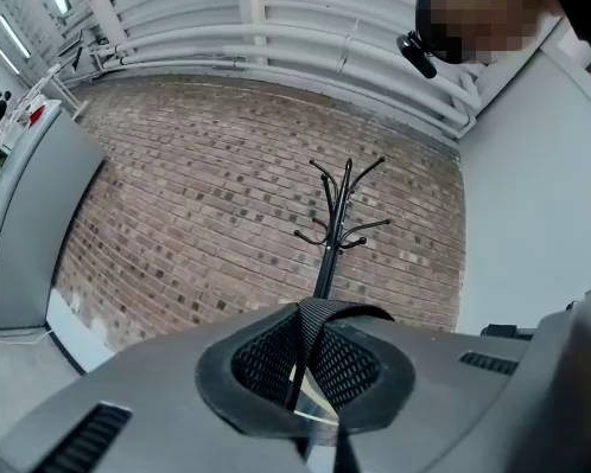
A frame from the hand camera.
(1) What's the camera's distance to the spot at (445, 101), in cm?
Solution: about 86.3 centimetres
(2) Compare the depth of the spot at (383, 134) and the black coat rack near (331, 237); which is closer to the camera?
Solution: the black coat rack near (331, 237)
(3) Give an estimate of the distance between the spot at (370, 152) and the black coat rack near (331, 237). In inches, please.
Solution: about 30.8 inches
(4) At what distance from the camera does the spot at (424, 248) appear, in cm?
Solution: about 91.0 centimetres
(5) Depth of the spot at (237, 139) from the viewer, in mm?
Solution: about 993 millimetres
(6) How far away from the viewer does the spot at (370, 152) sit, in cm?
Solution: about 102.6 centimetres
